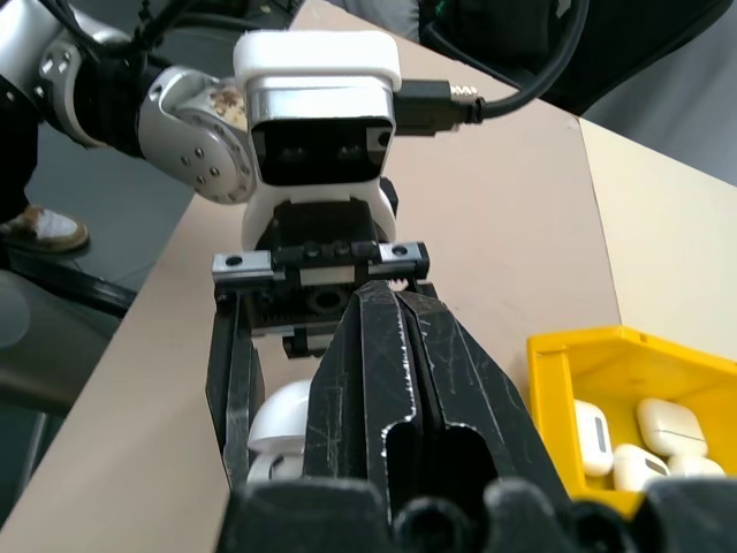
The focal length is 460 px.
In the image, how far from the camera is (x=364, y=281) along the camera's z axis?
6.14 inches

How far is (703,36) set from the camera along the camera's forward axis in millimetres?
957

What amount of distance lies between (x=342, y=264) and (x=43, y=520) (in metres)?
0.20

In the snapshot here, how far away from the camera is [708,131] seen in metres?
0.86

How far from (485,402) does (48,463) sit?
24.9 centimetres

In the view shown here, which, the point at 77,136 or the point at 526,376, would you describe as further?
the point at 526,376

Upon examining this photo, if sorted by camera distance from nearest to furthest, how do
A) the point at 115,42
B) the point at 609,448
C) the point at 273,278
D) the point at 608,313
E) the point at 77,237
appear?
the point at 273,278
the point at 115,42
the point at 609,448
the point at 608,313
the point at 77,237

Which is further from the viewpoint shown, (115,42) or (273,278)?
(115,42)

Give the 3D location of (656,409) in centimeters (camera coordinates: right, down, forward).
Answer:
(21.7, 9.8, 33.3)

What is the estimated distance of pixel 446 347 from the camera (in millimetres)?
70

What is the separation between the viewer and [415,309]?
0.260ft

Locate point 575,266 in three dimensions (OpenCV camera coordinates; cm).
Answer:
(20.4, -0.9, 43.6)

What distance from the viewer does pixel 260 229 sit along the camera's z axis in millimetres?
183

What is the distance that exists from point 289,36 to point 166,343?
20.8cm

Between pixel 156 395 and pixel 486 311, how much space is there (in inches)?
9.59

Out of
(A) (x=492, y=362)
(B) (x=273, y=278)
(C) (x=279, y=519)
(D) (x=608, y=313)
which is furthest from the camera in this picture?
(D) (x=608, y=313)

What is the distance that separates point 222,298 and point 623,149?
2.100 feet

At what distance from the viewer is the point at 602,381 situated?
1.078 feet

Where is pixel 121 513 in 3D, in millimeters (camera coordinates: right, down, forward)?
(-119, 117, 223)

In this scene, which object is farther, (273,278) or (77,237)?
(77,237)

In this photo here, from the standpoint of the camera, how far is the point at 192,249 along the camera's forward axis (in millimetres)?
316

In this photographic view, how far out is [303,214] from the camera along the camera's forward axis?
168mm
